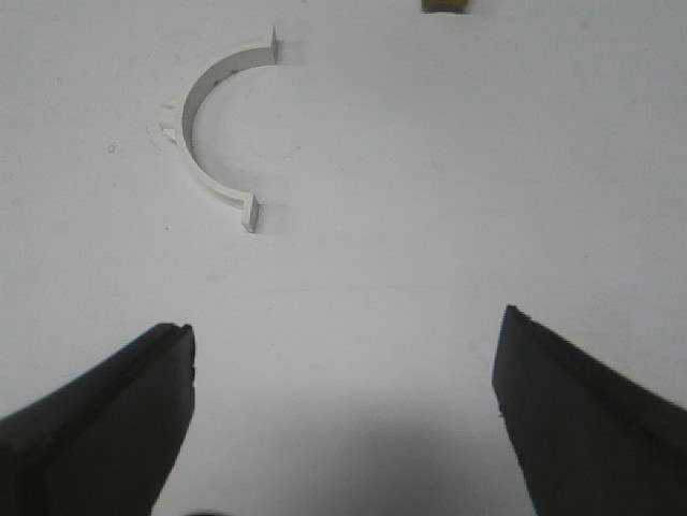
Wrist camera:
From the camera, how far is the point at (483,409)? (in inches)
about 12.3 inches
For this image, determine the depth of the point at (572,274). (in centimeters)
about 33.5 centimeters
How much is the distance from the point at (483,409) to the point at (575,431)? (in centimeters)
about 24.4 centimeters
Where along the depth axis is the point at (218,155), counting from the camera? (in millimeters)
about 370 millimeters
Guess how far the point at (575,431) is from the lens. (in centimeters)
about 8.5 centimeters
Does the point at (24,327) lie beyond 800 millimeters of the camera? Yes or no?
no
